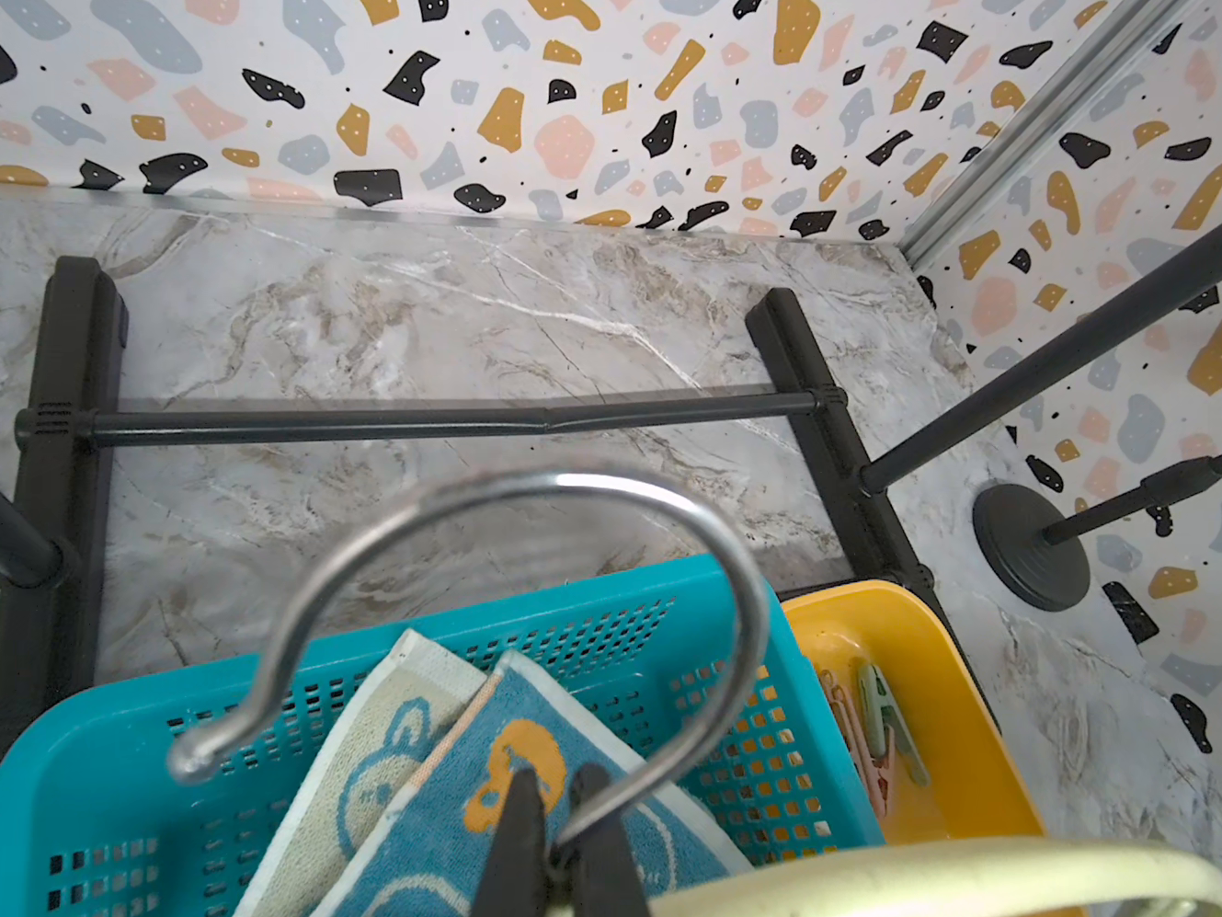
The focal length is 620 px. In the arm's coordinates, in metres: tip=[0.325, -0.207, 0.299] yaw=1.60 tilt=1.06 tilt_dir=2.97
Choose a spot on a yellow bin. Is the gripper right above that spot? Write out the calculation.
Yellow bin: pixel (910, 628)
Where the gripper would land: (393, 840)
Gap right in the image ≈ 0.341 m
Gap up in the image ≈ 0.119 m
Image right, in the arm's axes = (cos(yaw), sin(yaw)) = (cos(1.60), sin(1.60)) = (-0.029, 1.000)
Image up, in the arm's axes = (-sin(yaw), cos(yaw)) = (-1.000, -0.029)
Move = gap right * image right + gap up * image up = 0.341 * (-0.029, 1.000) + 0.119 * (-1.000, -0.029) = (-0.129, 0.338) m
Target = tip + move = (0.325, -0.207) + (-0.129, 0.338) = (0.196, 0.131) m
Distance to move = sqrt((-0.129)^2 + 0.338^2) = 0.362 m
Lined up (within 0.02 m)? 0.362 >= 0.02, so no
